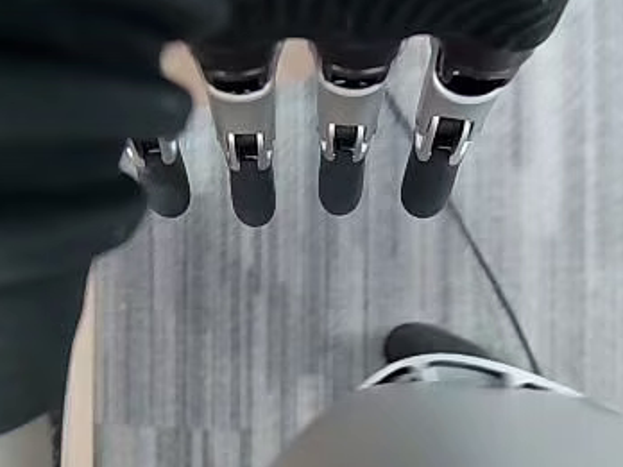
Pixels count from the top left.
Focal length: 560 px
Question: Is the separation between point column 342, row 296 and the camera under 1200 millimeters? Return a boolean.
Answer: True

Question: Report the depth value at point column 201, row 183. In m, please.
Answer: 0.666 meters from the camera.

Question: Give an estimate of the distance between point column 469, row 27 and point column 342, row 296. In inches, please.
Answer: roughly 21.3 inches

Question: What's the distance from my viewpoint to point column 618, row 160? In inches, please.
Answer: 24.5 inches or so.

